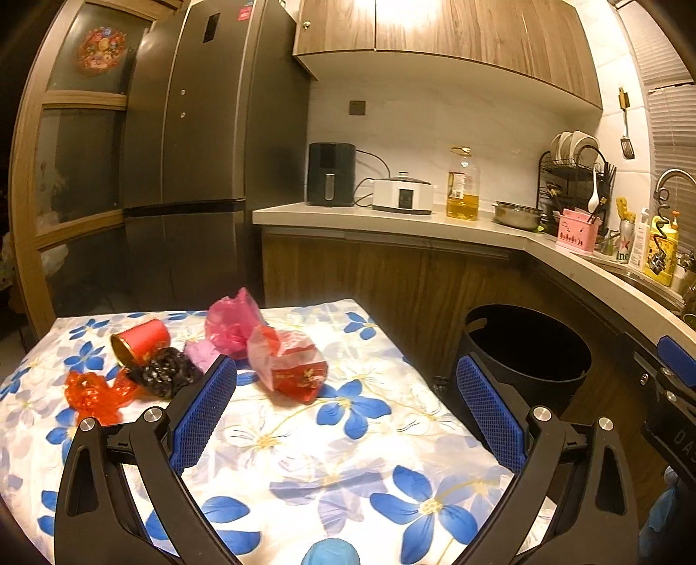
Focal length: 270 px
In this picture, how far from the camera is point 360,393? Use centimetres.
32.5 centimetres
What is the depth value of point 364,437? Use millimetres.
253 millimetres
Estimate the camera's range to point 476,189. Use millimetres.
1062 millimetres
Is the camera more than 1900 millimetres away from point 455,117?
No
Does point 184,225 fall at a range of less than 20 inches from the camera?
No
